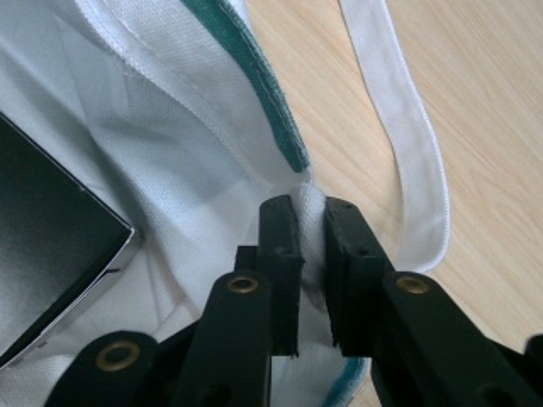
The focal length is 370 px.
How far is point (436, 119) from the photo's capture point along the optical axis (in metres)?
0.22

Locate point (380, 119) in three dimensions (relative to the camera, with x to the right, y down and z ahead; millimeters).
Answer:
(61, -47, 204)

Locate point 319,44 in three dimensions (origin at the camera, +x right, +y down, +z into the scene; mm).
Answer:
(26, -86, 200)

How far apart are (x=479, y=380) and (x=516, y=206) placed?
21.4 centimetres

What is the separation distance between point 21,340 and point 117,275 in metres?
0.06

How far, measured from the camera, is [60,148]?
0.461 ft

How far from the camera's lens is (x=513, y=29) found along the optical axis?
252 mm

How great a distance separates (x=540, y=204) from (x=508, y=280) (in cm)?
5.8

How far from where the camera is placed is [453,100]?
22.3 centimetres

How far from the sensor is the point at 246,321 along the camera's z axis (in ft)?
0.20

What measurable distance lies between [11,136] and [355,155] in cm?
15.0

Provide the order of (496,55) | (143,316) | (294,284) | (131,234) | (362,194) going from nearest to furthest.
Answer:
(294,284) < (131,234) < (143,316) < (362,194) < (496,55)

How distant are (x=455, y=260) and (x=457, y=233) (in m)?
0.01

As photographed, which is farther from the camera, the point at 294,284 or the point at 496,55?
the point at 496,55

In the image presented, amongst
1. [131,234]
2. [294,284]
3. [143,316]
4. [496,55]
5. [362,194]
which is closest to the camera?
[294,284]

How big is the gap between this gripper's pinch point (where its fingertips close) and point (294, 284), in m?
0.04

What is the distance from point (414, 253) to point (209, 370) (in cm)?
16.5

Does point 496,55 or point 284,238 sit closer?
point 284,238

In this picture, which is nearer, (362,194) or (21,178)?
(21,178)

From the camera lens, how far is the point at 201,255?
138 millimetres

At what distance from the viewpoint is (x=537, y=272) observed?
0.720ft

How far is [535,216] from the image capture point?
227 millimetres

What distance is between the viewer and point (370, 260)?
75 millimetres

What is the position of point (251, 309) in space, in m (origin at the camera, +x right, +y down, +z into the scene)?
(-0.003, 0.018, 0.064)

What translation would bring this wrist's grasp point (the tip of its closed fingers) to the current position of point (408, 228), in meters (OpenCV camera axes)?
(0.064, 0.007, 0.085)

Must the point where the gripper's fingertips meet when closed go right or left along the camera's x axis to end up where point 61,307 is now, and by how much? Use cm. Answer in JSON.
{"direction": "left", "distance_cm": 6.3}

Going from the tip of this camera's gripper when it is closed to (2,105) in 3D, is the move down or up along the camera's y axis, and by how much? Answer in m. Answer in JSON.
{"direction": "up", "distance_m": 0.043}
